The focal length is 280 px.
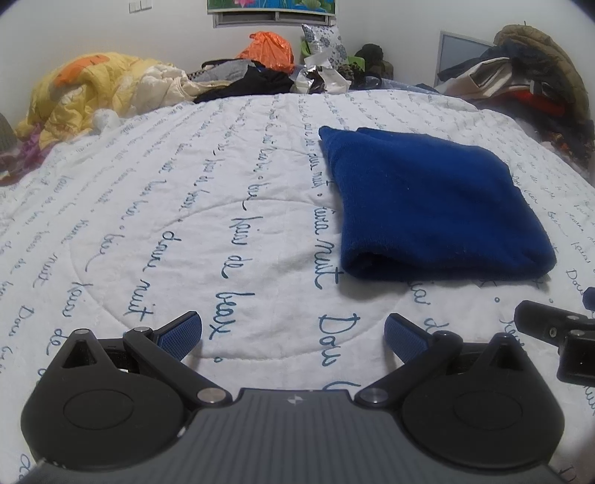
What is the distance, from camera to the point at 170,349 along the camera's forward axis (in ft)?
0.35

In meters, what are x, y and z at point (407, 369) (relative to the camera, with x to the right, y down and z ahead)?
(0.033, 0.034, 0.070)

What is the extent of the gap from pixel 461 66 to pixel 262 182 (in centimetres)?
211.9

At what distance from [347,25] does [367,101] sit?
234.1 centimetres

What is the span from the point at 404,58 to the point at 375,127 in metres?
2.50

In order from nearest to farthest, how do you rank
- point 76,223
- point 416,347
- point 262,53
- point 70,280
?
point 416,347
point 70,280
point 76,223
point 262,53

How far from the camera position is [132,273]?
19.0 cm

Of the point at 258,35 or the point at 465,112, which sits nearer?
the point at 465,112

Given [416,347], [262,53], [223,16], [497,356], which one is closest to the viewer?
[497,356]

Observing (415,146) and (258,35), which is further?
(258,35)

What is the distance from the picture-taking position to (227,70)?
0.86m

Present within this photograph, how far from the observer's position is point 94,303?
16.7 centimetres

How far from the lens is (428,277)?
180 mm

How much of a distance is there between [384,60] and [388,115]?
2508 millimetres

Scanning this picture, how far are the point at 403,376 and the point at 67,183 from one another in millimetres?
483

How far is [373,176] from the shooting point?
20.6cm

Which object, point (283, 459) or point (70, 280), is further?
point (70, 280)

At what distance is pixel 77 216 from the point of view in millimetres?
255

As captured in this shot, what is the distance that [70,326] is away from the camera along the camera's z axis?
0.487ft

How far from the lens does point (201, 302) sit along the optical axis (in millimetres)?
171

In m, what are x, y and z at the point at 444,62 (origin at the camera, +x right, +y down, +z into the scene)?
(1.290, -1.597, 1.702)

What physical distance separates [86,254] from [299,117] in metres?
0.42

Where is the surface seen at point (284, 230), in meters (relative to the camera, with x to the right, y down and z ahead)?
(-0.007, -0.015, 0.225)
